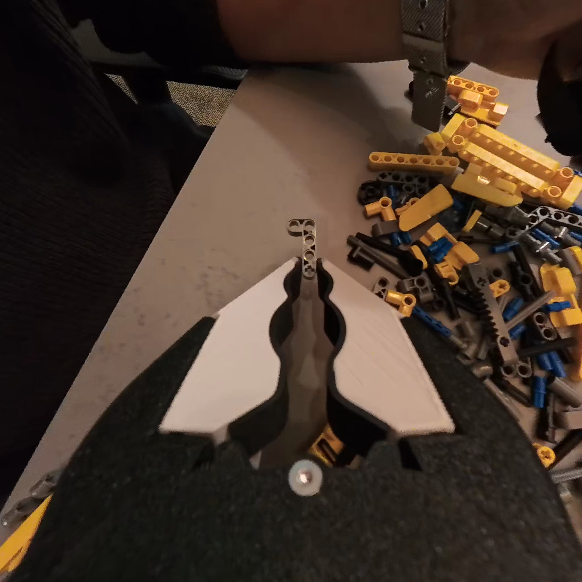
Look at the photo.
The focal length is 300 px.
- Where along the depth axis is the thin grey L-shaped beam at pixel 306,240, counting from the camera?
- 6.1 inches
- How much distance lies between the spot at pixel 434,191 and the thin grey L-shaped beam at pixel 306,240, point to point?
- 3.5 inches
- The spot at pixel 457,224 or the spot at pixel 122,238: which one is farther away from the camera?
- the spot at pixel 122,238
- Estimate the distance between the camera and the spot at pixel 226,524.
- 1.9 inches
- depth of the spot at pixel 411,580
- 1.6 inches
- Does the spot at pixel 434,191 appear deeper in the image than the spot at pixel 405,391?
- yes
